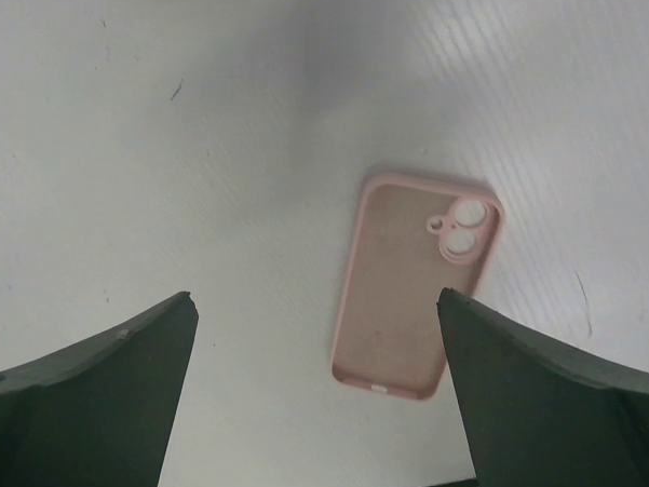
The spot at pixel 608,154 lies at roughly 21 centimeters from the camera.
The estimated depth of the spot at pixel 55,141 from the camera is 25 centimeters.
Relative to the camera, the spot at pixel 59,198 sits at a depth of 26 centimeters.
Between the spot at pixel 268,472 and the spot at pixel 491,398, the more distant from the lens is the spot at pixel 268,472.
The difference in camera distance, the spot at pixel 348,262 minus the spot at pixel 108,433, is 17 centimeters.
